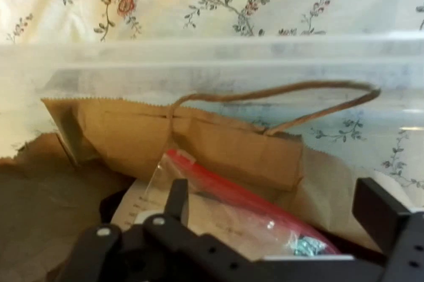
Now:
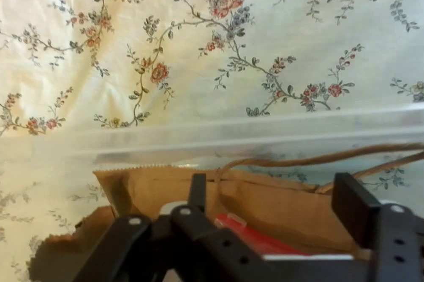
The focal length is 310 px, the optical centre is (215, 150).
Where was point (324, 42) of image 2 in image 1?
out of view
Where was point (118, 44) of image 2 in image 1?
out of view
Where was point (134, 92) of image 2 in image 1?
[99, 25]
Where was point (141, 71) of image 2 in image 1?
[107, 2]
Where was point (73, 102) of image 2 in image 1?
[34, 31]
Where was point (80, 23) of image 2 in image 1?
out of view
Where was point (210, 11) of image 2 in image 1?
out of view
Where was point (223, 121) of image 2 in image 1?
[191, 62]
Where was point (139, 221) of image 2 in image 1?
on the gripper
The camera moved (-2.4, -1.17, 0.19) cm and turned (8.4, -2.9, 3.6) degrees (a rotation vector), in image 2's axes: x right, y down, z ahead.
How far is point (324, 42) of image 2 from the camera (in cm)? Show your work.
Same point in image 1: out of view, so can't triangulate
Depth by eye ≈ 34.9 cm
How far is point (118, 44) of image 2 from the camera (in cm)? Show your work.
Same point in image 1: out of view, so can't triangulate
Depth by eye ≈ 38.9 cm
